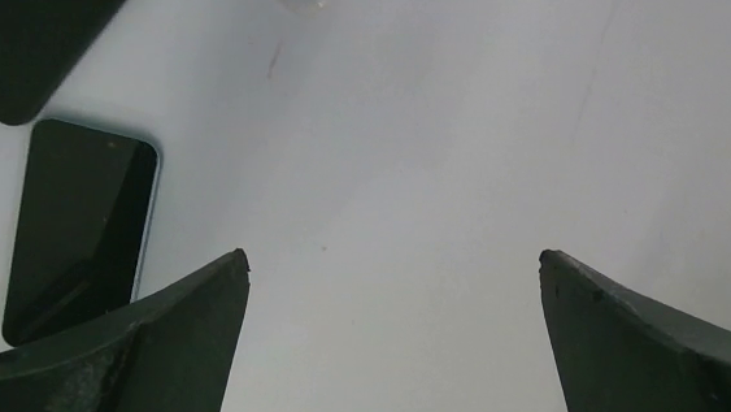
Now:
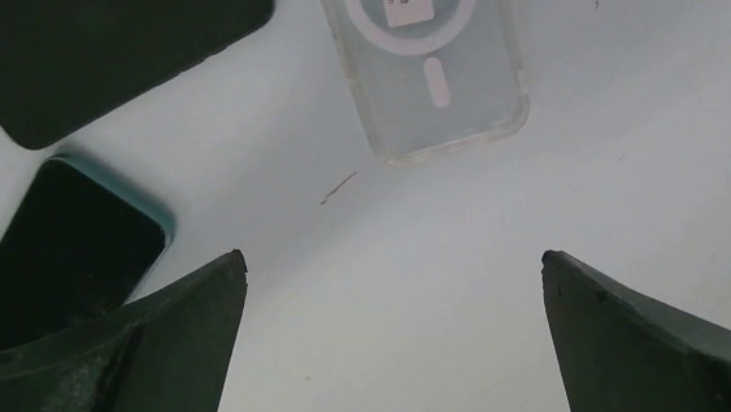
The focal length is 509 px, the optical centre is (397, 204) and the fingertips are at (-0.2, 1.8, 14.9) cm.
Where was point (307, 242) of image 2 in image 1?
[271, 118]
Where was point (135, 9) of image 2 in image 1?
out of view
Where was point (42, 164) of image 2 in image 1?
[32, 132]
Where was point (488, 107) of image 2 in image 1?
out of view
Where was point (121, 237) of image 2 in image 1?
[120, 172]
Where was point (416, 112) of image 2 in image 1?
out of view
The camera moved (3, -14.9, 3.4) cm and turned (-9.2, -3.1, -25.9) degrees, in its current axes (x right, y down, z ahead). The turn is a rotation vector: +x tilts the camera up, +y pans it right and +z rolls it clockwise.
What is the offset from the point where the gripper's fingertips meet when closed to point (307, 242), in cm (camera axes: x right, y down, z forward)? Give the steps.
Match in image 1: (271, 118)
Lens distortion: small
With the camera's turn undone = (271, 118) rotated by (9.2, 3.1, 25.9) degrees = (364, -8)
Parallax in y = -8 - 242 = -250 px
Pixels from centre = -8 - 204 = -212 px
Depth = (focal length * move down - pixels from centre * move ahead) / parallax = (509 * (-14.9) - (-212) * 3.4) / (-250) = (-7584.1 - (-720.8)) / (-250) = -6863.3 / (-250) = 27.5 cm
Right of the camera = (x - centre x) * depth / focal length = (307 - 397) * 27.5 / 509 = -4.9 cm
Down from the camera = (y - centre y) * depth / focal length = (242 - 204) * 27.5 / 509 = 2.1 cm
From the fingertips = (right, down, depth) - fingertips = (-4.9, 2.1, 27.5) - (-0.2, 1.8, 14.9) = (-4.7, 0.3, 12.6) cm
Between the fingers? no
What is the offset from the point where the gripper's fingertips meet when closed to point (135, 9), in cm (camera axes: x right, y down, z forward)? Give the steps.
Match in image 1: out of view, so can't triangulate
Depth ~ 21.8 cm
Right of the camera ~ -11.4 cm
Down from the camera ~ -8.4 cm
From the fingertips = (right, down, depth) - fingertips = (-11.4, -8.4, 21.8) - (-0.2, 1.8, 14.9) = (-11.2, -10.2, 6.9) cm
Between the fingers? no
